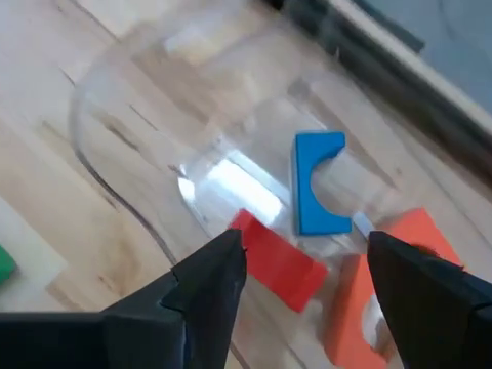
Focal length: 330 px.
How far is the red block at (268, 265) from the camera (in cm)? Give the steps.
True size ≈ 2.8 cm
Edge pixels: (258, 280), (286, 240)
Apparent size = √((286 - 258)² + (280 - 240)²) = 49 px
Depth = focal length × true size / apparent size = 330 × 2.8 / 49 = 18.9 cm
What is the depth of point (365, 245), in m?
0.220
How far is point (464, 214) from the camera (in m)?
0.230
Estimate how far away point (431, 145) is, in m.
0.239
